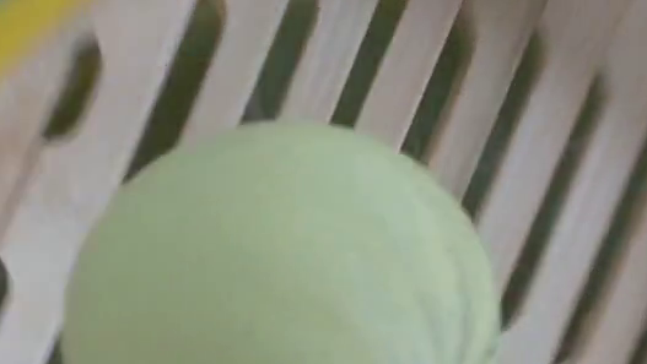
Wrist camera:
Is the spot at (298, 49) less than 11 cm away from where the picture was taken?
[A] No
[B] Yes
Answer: A
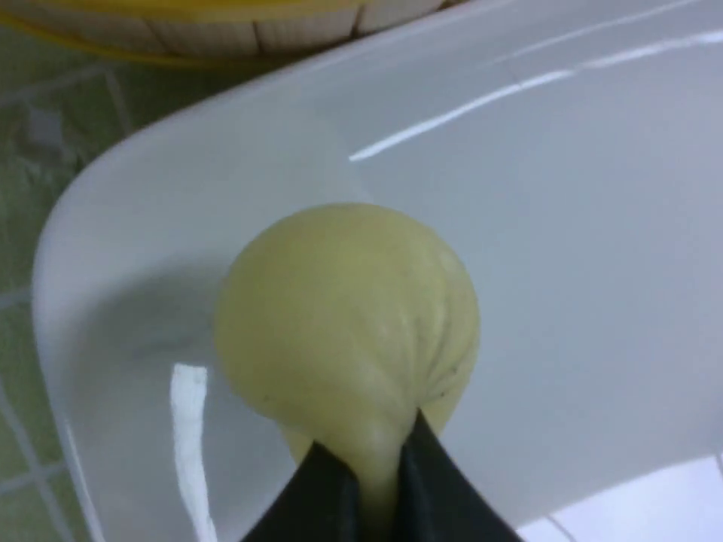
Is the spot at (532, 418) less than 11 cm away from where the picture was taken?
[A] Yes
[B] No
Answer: B
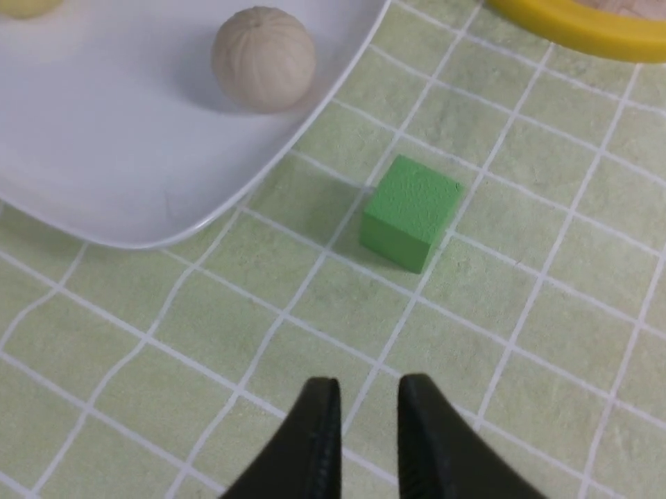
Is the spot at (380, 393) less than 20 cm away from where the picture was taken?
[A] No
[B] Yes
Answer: A
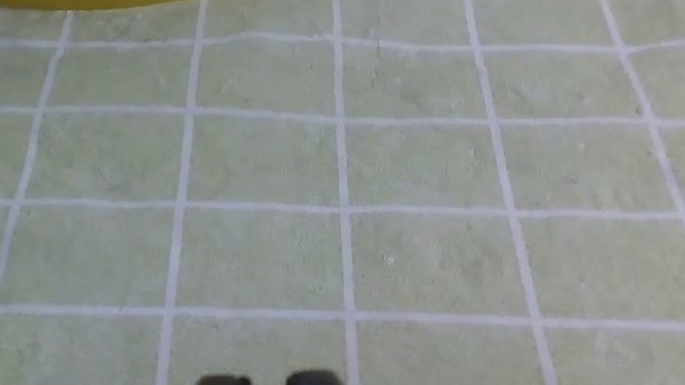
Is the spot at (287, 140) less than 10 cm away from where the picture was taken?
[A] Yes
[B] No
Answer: B
